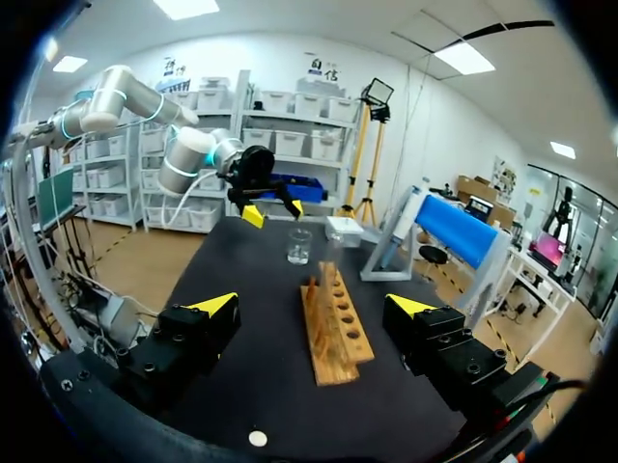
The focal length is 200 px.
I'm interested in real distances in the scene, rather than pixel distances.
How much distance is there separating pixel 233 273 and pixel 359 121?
6.035 feet

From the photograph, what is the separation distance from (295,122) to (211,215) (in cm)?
137.3

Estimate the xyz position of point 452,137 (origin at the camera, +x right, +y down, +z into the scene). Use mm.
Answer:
(2206, -1398, 2451)

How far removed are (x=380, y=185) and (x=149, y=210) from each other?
9.668 feet

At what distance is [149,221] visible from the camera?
73.68 inches

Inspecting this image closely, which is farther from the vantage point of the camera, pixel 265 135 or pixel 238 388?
pixel 265 135

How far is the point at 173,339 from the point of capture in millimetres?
51

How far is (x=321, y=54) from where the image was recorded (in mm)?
1861

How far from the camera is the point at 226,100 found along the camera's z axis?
1.745 metres

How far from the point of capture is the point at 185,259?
5.380 ft

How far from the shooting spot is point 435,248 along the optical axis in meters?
1.800

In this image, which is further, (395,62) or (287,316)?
(395,62)

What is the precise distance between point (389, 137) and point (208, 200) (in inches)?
94.41

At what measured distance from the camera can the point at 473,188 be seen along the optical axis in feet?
8.141

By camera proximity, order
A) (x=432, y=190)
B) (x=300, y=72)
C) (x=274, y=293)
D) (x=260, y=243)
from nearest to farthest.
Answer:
(x=274, y=293)
(x=260, y=243)
(x=300, y=72)
(x=432, y=190)

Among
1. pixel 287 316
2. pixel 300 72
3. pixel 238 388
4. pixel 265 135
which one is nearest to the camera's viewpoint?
pixel 238 388

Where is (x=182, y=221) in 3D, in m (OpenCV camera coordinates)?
(-1.432, -0.047, 1.919)

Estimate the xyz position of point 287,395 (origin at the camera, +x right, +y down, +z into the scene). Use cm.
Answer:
(-3.8, 25.1, 22.1)

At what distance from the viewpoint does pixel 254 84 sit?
6.357ft

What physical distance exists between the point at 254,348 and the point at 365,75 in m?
2.850

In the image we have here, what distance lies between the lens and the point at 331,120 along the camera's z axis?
5.743ft

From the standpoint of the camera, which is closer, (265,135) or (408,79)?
(265,135)

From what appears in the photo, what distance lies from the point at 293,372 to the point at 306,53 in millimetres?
2829
